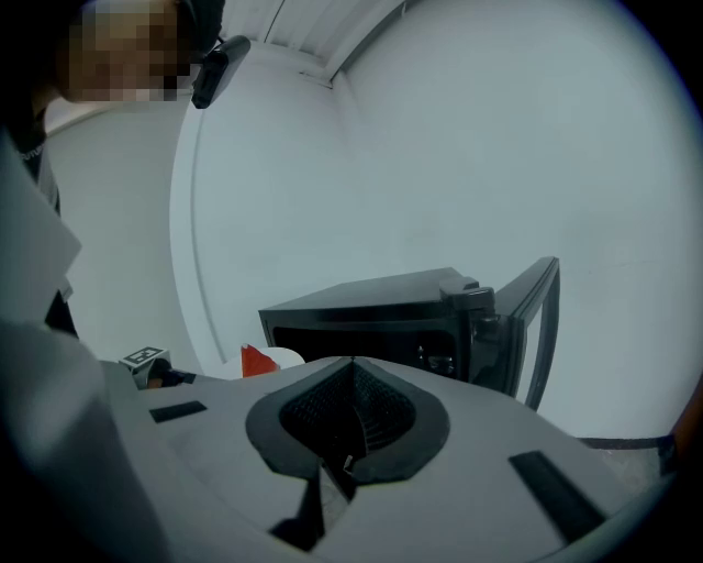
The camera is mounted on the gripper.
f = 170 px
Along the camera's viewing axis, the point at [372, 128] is 85.9cm out.
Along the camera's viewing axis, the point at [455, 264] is 70.9cm out.
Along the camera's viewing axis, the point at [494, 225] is 53.7cm out.
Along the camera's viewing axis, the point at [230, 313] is 57.8cm out.
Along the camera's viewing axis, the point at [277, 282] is 69.7cm out.
